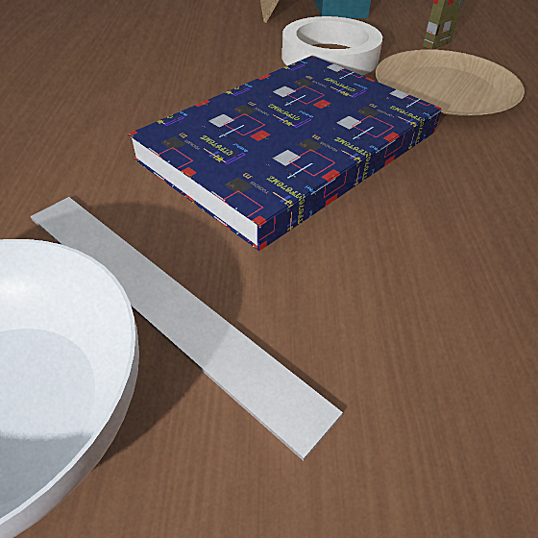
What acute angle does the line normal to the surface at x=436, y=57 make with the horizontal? 65 degrees
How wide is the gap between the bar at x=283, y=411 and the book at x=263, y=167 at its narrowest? 55 mm
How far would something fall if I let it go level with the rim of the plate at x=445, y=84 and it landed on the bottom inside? 9 mm
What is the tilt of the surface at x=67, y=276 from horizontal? 67 degrees
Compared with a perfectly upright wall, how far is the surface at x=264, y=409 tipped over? 90 degrees
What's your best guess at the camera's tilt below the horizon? 47 degrees
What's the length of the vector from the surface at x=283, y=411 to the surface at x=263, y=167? 173 mm
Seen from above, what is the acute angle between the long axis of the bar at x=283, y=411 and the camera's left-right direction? 42 degrees
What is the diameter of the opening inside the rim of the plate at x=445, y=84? 135 mm
